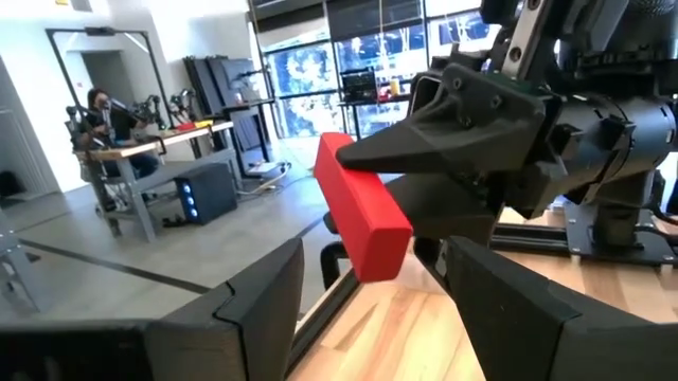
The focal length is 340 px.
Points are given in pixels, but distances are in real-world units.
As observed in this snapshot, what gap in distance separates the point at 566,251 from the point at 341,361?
1.315 feet

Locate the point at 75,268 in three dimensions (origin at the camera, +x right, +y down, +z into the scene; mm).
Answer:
(-2245, 626, 2857)

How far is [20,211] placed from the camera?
4702 mm

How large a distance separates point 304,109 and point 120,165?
2670 mm

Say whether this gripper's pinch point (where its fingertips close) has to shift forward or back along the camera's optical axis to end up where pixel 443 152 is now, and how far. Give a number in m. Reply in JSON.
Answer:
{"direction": "forward", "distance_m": 0.029}

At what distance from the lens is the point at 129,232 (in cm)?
351.4

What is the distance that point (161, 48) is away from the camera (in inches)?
178.31

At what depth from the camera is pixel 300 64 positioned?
15.902 ft

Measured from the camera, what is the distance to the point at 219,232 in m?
3.18

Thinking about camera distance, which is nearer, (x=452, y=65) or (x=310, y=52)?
(x=452, y=65)

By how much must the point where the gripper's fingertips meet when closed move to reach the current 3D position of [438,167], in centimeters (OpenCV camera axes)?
(3.0, -3.0, 3.4)

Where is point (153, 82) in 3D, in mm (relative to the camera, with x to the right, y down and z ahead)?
(-2563, -1518, 4608)

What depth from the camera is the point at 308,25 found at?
464.9 cm

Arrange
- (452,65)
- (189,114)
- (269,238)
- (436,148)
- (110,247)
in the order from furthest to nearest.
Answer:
(189,114) → (110,247) → (269,238) → (452,65) → (436,148)

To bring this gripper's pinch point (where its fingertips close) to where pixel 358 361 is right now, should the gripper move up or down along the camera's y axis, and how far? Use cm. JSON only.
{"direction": "down", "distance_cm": 18.7}

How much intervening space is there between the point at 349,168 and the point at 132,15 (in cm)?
566.4

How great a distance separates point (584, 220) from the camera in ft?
2.00

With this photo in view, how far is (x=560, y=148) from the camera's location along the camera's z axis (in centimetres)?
15.8

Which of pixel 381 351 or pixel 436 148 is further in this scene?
pixel 381 351

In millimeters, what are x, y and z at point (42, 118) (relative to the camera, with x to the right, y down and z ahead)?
(-3677, -935, 4166)

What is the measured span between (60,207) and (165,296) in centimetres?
358.4

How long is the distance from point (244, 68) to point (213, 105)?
2.459 feet

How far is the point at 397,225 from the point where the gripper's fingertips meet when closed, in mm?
15

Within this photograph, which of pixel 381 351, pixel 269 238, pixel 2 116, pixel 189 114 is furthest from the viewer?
pixel 2 116

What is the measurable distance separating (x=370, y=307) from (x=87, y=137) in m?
3.39

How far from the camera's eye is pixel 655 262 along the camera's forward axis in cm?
48.4
